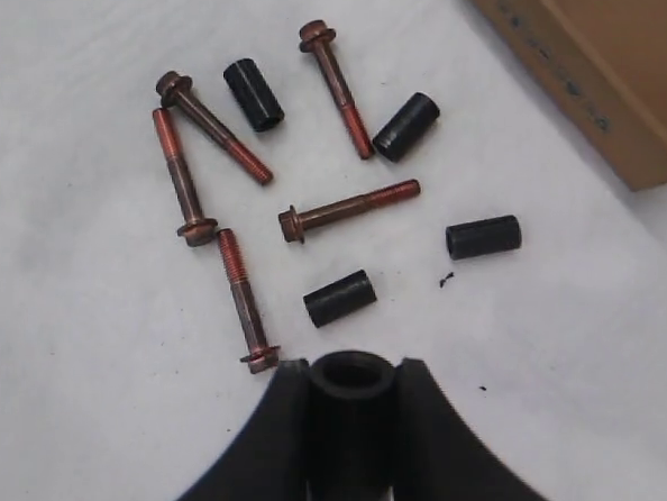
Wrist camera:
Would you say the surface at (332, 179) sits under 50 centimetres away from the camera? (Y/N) Y
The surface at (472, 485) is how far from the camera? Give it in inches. Depth: 2.9 inches.
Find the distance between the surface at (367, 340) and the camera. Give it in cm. Depth: 27.9 centimetres.
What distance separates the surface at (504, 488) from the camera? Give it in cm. Close to 7.2 centimetres.
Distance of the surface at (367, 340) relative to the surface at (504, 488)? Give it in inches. Estimated: 8.2 inches.
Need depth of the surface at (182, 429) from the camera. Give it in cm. It's 28.3 centimetres away.
